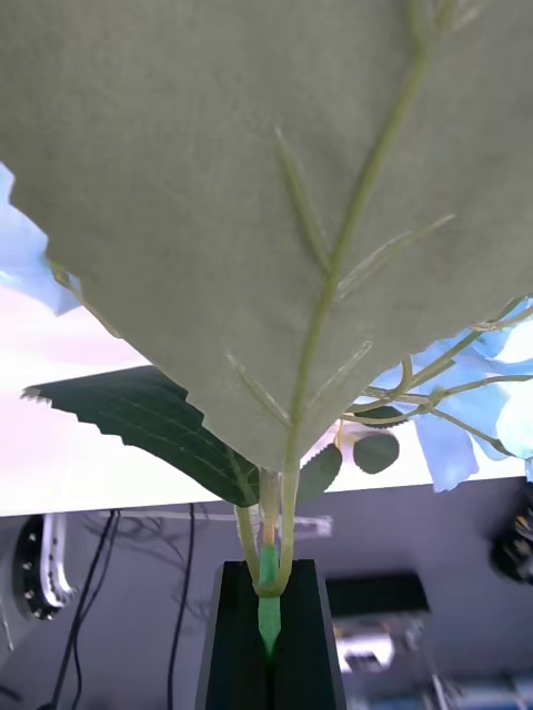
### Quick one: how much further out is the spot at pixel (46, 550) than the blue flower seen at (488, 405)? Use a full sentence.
Along the viewing axis, the spot at pixel (46, 550) lies beyond the blue flower seen at (488, 405) by 28.7 centimetres.

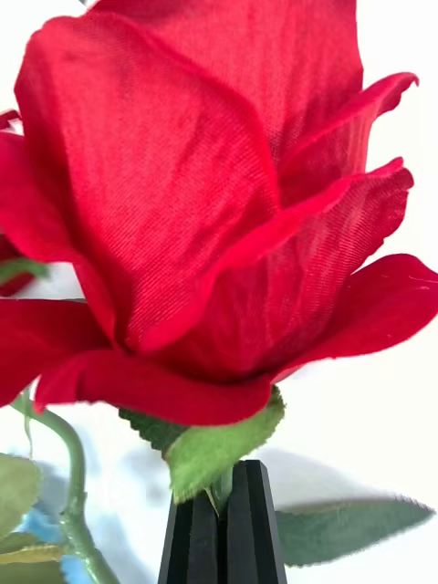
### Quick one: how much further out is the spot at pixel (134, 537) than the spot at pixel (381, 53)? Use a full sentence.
Along the viewing axis, the spot at pixel (134, 537) lies beyond the spot at pixel (381, 53) by 3.2 centimetres.

